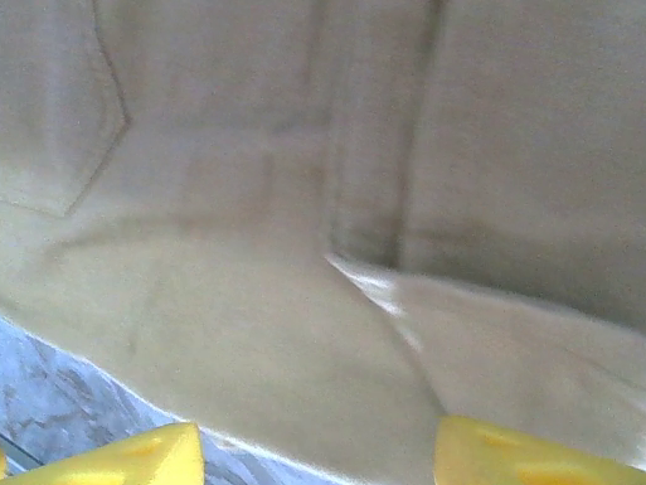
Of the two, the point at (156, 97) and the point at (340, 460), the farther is the point at (156, 97).
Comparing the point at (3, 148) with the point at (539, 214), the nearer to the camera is the point at (539, 214).
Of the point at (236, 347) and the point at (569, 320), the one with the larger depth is the point at (236, 347).
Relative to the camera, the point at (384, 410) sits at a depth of 19.9 cm.
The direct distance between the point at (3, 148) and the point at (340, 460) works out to 25.0 cm.
